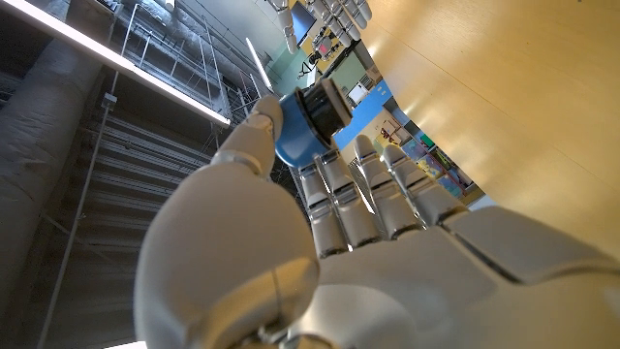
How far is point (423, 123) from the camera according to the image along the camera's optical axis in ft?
3.709

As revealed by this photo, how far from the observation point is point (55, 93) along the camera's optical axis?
5.669ft

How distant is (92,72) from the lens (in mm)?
2031

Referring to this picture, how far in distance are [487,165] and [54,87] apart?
116.17 inches

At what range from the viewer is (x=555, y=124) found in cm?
36.9

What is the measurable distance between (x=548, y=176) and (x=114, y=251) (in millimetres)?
2938

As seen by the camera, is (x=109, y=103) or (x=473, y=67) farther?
(x=109, y=103)

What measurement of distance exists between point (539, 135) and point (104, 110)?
3.398 m

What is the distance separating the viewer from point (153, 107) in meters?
2.828

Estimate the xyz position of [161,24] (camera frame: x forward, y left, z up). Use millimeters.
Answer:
(3428, 2395, 2358)

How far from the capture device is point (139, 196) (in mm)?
2383

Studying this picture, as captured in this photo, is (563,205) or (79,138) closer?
(563,205)

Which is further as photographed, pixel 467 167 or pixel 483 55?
pixel 467 167

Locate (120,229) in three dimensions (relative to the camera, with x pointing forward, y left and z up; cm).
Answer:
(214.4, 190.4, -39.7)

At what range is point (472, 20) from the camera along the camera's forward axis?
0.373 m

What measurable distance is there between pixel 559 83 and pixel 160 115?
11.937ft

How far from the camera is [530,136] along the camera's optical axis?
45.0 centimetres
